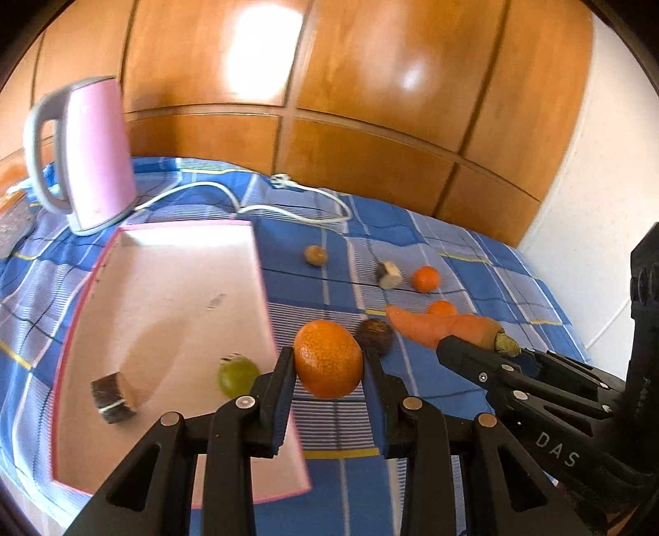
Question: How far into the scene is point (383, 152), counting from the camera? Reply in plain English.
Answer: I'd estimate 46 cm.

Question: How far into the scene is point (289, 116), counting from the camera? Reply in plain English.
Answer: I'd estimate 40 cm.

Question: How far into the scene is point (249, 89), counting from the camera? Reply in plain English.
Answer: I'd estimate 35 cm.

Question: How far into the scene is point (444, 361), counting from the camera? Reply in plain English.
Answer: I'd estimate 13 cm.

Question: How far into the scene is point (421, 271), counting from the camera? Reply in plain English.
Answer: I'd estimate 32 cm.

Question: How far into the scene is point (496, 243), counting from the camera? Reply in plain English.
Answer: I'd estimate 56 cm.

